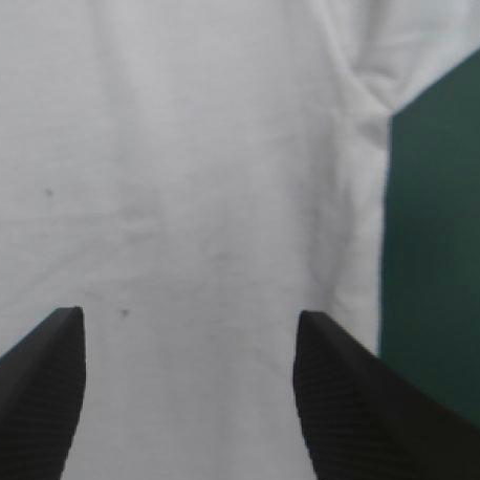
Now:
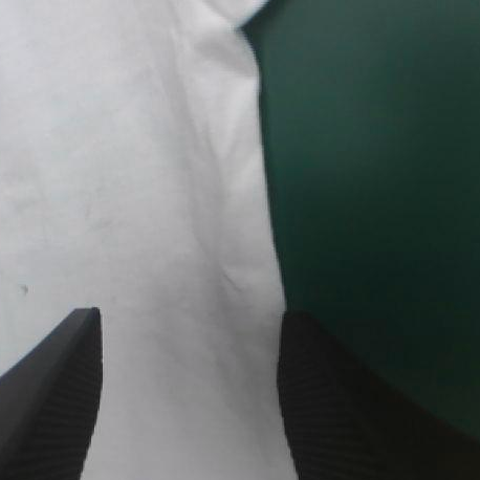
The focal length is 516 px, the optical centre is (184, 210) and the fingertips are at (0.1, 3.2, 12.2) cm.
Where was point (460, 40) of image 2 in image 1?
out of view
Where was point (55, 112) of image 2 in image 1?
[190, 161]
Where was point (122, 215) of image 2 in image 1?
[241, 250]
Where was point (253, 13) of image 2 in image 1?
[406, 105]
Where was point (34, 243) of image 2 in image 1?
[143, 272]
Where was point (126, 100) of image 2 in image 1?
[265, 157]
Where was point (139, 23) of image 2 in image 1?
[298, 99]
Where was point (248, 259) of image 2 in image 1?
[359, 288]
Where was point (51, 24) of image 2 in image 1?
[205, 90]
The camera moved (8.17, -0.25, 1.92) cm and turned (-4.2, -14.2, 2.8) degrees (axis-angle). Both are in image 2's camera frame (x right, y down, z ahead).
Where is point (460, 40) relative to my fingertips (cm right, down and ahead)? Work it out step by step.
Same point in image 1: out of view, so can't triangulate
Depth by eye ~ 10.5 cm
Right of the camera = (x - centre x) * depth / focal length = (460 - 184) * 10.5 / 516 = 5.6 cm
Down from the camera = (y - centre y) * depth / focal length = (40 - 210) * 10.5 / 516 = -3.5 cm
From the fingertips = (right, down, depth) - fingertips = (5.6, -3.5, 10.5) - (0.1, 3.2, 12.2) = (5.5, -6.7, -1.7) cm
Is that point where the fingertips would close? no
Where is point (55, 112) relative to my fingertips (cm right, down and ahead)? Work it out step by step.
Same point in image 1: (190, 161)
Lens distortion: small
Without the rotation = (190, 161) rotated by (4.2, 14.2, -2.8) degrees = (318, 116)
Disparity in x = 318 - 55 = 263 px
Pixels from centre = 318 - 184 = 134 px
Depth = (focal length * move right - pixels from centre * move ahead) / disparity = (516 * 8.17 - 134 * 1.92) / 263 = (4215.72 - 257.28) / 263 = 3958.44 / 263 = 15.1 cm
Right of the camera = (x - centre x) * depth / focal length = (55 - 184) * 15.1 / 516 = -3.8 cm
Down from the camera = (y - centre y) * depth / focal length = (112 - 210) * 15.1 / 516 = -2.9 cm
From the fingertips = (right, down, depth) - fingertips = (-3.8, -2.9, 15.1) - (0.1, 3.2, 12.2) = (-3.9, -6.1, 2.9) cm
Is that point where the fingertips would close? no
